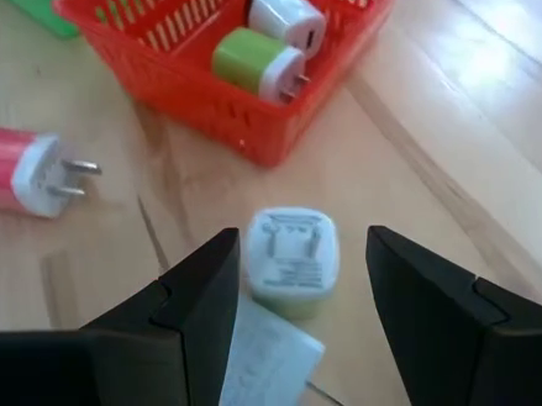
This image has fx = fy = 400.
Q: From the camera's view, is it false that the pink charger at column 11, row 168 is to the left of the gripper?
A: No.
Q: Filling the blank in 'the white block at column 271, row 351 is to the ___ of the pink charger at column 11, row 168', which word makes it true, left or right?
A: Right.
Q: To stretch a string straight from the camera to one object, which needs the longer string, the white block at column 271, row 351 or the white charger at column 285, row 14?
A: The white charger.
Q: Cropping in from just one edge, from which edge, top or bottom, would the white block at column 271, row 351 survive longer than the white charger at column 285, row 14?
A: Top.
